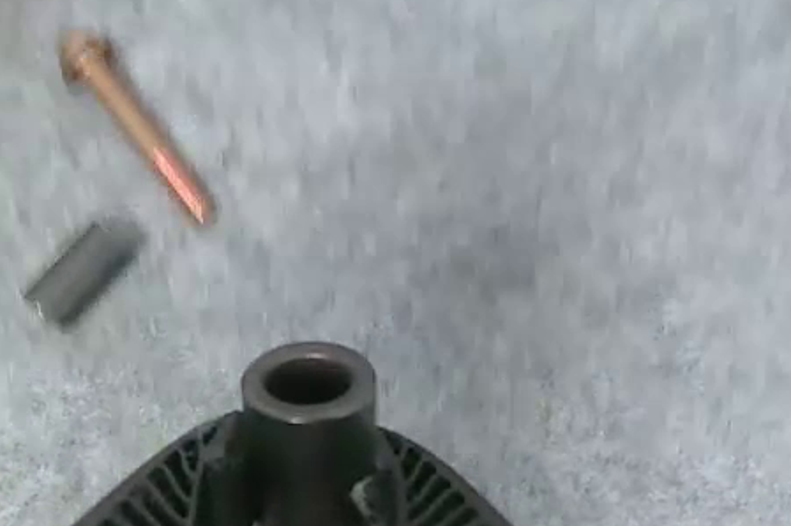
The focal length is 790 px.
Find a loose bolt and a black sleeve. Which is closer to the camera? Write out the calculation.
Loose bolt: pixel (135, 127), depth ≈ 27.0 cm
Black sleeve: pixel (306, 480), depth ≈ 11.9 cm
Depths: 11.9 < 27.0
Answer: black sleeve
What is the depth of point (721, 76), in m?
0.307
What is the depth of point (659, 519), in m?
0.271
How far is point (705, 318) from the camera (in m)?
0.288
